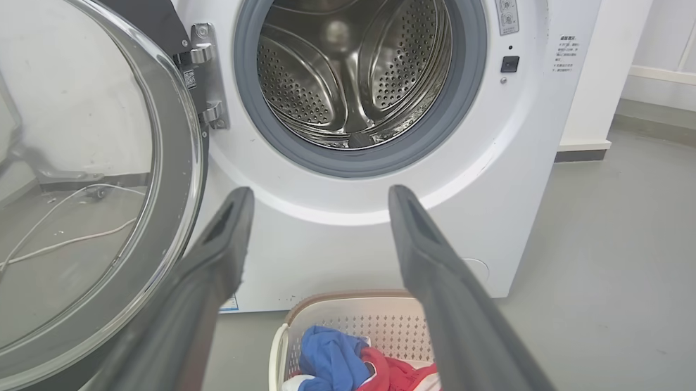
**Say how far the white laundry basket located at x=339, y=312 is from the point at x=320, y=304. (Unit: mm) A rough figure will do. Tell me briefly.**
Approximately 39 millimetres.

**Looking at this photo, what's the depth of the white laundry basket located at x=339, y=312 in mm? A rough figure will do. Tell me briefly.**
Maybe 576 millimetres.

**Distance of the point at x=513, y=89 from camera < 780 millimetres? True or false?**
true

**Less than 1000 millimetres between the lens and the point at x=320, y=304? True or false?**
true

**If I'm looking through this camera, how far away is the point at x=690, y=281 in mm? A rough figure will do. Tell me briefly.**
781 millimetres from the camera.

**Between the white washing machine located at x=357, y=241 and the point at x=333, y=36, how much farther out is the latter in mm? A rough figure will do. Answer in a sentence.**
I'd say 104 millimetres.

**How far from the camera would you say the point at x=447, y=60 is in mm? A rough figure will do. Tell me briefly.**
Depth: 498 millimetres.

